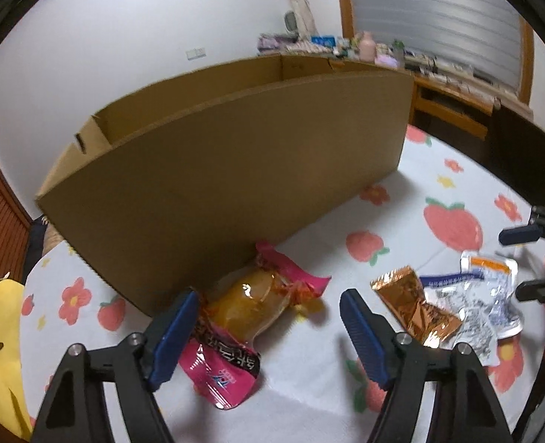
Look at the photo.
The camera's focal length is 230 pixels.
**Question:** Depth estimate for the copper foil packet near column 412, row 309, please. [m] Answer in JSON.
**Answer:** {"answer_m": 0.123}

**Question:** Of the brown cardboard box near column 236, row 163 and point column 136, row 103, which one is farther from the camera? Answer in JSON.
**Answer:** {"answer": "point column 136, row 103"}

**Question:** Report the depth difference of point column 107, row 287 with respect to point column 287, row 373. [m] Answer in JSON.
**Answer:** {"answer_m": 0.053}

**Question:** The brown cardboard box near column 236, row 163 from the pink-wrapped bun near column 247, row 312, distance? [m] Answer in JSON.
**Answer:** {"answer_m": 0.079}

